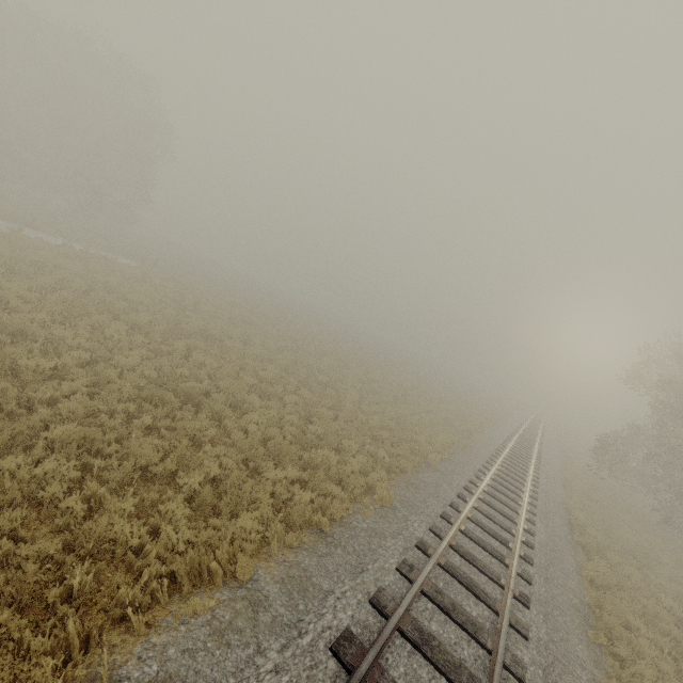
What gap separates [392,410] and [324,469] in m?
10.1

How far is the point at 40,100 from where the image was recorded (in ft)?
105

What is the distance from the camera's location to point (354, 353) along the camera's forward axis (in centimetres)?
3288

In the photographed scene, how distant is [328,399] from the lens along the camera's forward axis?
16031 millimetres

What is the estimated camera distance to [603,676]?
6996 millimetres

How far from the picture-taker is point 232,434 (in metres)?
9.68

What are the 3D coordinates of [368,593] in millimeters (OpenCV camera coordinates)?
(469, 4348, 5883)

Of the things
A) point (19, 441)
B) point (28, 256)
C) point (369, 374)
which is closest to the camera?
point (19, 441)

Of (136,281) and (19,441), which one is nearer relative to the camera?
(19,441)

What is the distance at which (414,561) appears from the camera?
23.8ft

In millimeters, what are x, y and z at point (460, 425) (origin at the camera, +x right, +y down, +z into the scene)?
(8139, 5730, 23359)

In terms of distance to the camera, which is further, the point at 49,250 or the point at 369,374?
the point at 369,374

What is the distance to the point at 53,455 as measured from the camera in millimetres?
6133

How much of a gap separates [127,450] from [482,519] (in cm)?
1011

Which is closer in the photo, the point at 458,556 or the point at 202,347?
the point at 458,556

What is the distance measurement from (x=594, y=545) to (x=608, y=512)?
801cm

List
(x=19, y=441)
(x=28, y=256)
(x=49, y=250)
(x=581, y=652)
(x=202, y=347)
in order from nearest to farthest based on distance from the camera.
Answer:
(x=19, y=441)
(x=581, y=652)
(x=202, y=347)
(x=28, y=256)
(x=49, y=250)
